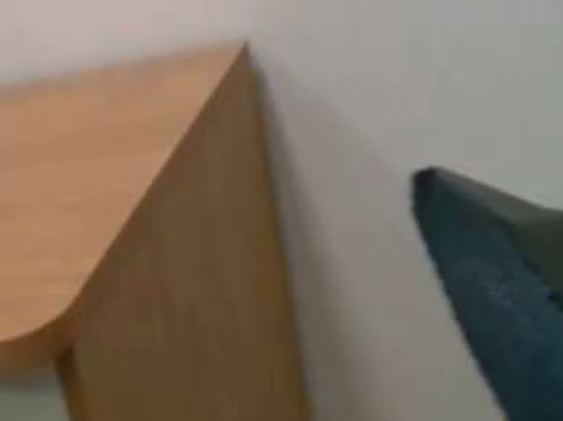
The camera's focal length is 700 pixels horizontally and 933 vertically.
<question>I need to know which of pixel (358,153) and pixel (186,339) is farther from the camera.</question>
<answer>pixel (358,153)</answer>
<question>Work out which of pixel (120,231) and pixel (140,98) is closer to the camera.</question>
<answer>pixel (120,231)</answer>
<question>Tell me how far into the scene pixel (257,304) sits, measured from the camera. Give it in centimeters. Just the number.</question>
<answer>57.9</answer>
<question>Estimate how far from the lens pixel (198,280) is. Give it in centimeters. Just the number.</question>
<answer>47.0</answer>
